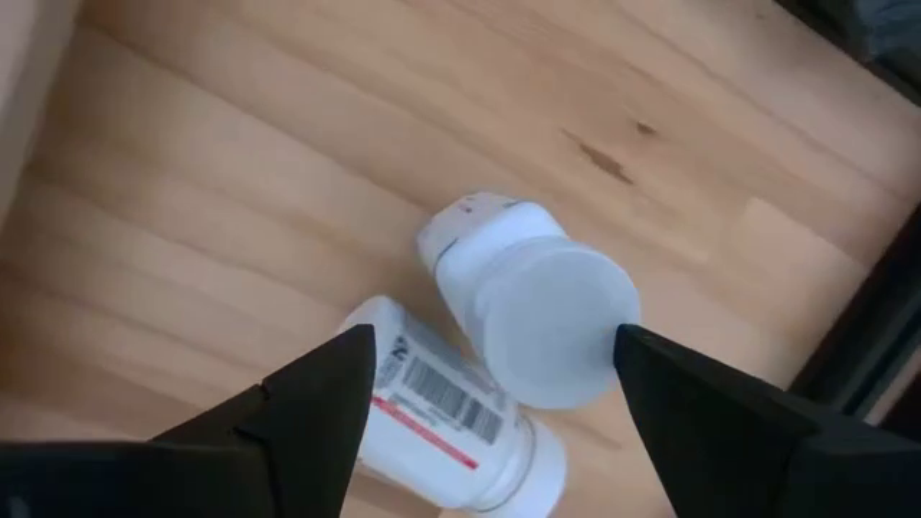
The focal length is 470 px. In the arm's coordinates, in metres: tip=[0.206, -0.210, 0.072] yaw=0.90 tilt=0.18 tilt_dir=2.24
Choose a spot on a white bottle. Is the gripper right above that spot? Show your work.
White bottle: at (541, 297)
Where the gripper would land: (502, 342)
Gap right in the picture ≈ 0.009 m
Gap up in the picture ≈ 0.011 m
Picture right, in the arm's axes = (cos(yaw), sin(yaw)) = (cos(0.90), sin(0.90)) = (0.622, 0.783)
Picture up, in the arm's axes = (-sin(yaw), cos(yaw)) = (-0.783, 0.622)
Move = gap right × picture right + gap up × picture up = 0.009 × (0.622, 0.783) + 0.011 × (-0.783, 0.622) = (-0.003, 0.014) m
New position = tip + move = (0.206, -0.210) + (-0.003, 0.014) = (0.203, -0.196) m
Length of the move = √((-0.003)² + 0.014²) = 0.014 m
Lined up (within 0.02 m)? 0.014 < 0.02, so yes
